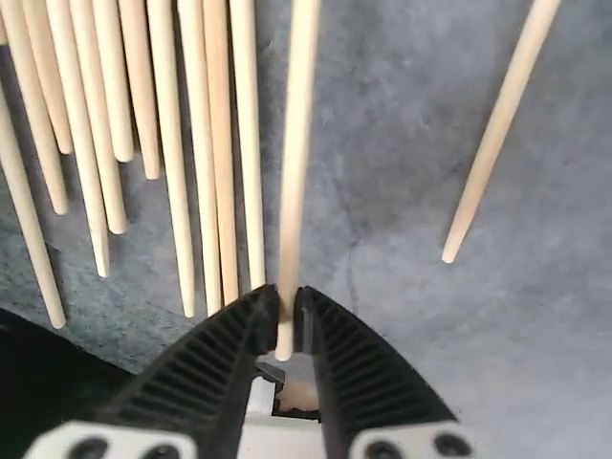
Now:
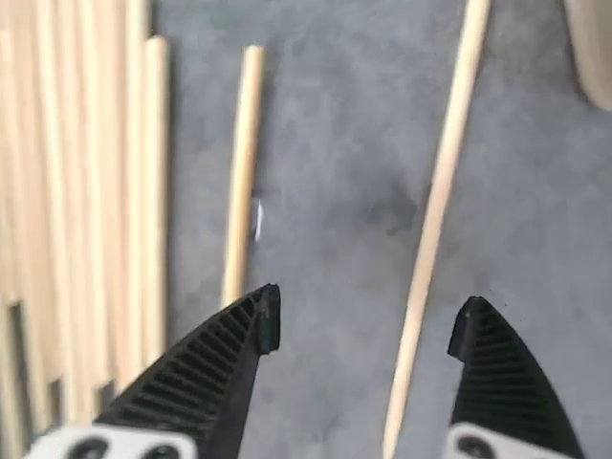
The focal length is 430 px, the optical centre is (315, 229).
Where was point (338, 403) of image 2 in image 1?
[387, 204]
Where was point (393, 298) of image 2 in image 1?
[477, 65]
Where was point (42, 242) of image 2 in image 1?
out of view
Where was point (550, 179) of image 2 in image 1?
out of view
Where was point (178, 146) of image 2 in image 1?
out of view
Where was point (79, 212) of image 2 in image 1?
out of view
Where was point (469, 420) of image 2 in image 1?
on the gripper
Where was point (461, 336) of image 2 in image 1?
on the gripper
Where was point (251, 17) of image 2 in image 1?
out of view
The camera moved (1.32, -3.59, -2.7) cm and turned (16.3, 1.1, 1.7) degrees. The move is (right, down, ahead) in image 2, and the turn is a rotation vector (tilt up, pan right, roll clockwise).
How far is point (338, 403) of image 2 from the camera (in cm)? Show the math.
Match in image 1: (387, 204)
Lens distortion: small
Corrected for the turn = (387, 204) rotated by (-16.3, -1.1, -1.7) degrees = (381, 326)
Parallax in y = 326 - 403 = -77 px
Pixels from centre = 326 - 229 = 97 px
Depth = (focal length * move down - pixels from centre * move ahead) / parallax = (430 * (-3.59) - 97 * (-2.7)) / (-77) = (-1543.7 - (-261.9)) / (-77) = -1281.8 / (-77) = 16.6 cm
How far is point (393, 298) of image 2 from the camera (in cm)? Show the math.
Match in image 1: (477, 65)
Lens distortion: small
Corrected for the turn = (477, 65) rotated by (-16.3, -1.1, -1.7) degrees = (455, 191)
Parallax in y = 191 - 298 = -107 px
Pixels from centre = 191 - 229 = -38 px
Depth = (focal length * move down - pixels from centre * move ahead) / parallax = (430 * (-3.59) - (-38) * (-2.7)) / (-107) = (-1543.7 - 102.6) / (-107) = -1646.3 / (-107) = 15.4 cm
